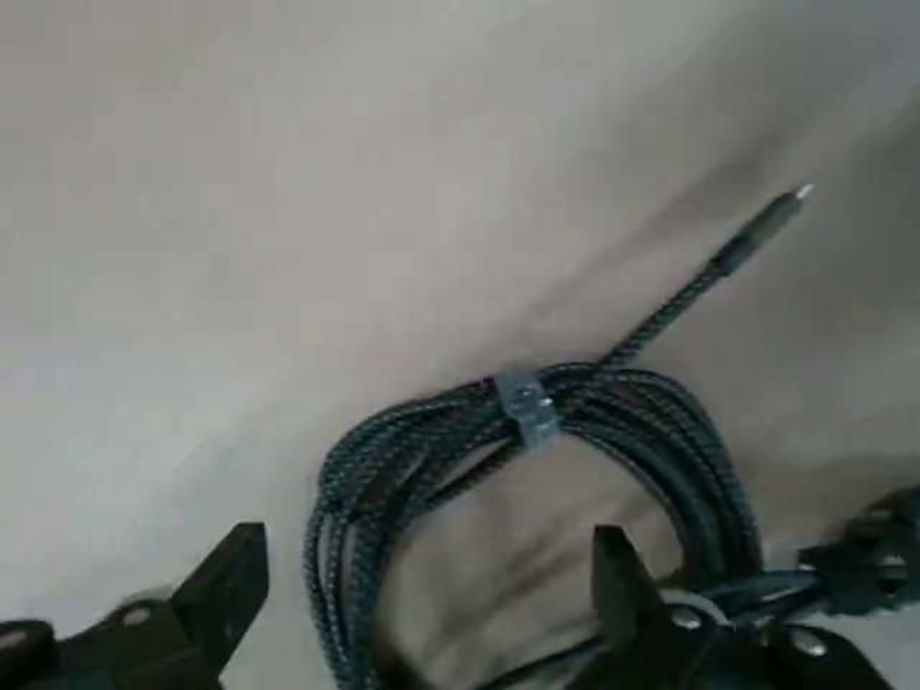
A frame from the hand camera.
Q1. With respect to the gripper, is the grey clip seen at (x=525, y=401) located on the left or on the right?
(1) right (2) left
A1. 1

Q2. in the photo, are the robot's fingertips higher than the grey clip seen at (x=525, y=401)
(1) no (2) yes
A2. 1

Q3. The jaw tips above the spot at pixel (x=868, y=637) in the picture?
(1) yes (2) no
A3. 1

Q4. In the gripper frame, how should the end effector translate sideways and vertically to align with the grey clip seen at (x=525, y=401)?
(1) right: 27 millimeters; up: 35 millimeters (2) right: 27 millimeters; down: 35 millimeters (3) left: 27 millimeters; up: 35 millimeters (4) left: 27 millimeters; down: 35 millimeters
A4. 1

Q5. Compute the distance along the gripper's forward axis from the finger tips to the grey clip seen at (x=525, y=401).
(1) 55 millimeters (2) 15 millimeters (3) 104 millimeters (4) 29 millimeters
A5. 2

